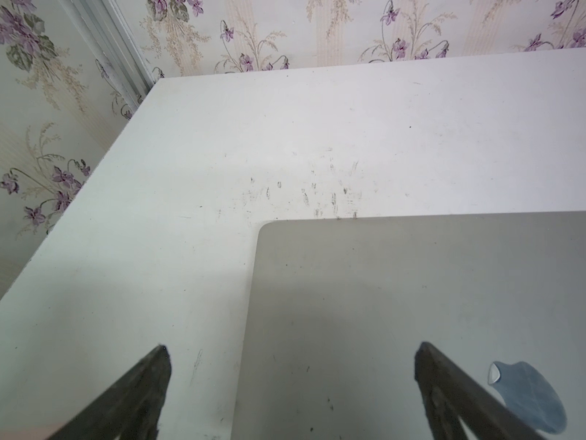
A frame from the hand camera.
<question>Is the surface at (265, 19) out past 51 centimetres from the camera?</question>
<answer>no</answer>
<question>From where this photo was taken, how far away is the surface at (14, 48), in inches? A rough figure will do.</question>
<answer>Approximately 11 inches.</answer>
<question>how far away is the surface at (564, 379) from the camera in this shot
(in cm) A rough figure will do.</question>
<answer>Looks like 12 centimetres.</answer>
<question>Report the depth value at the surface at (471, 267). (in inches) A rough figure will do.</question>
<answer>I'd say 6 inches.</answer>
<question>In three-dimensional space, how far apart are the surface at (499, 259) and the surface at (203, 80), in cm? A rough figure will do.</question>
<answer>Roughly 43 centimetres.</answer>
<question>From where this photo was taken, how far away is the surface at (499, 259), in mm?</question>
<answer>161 millimetres.</answer>
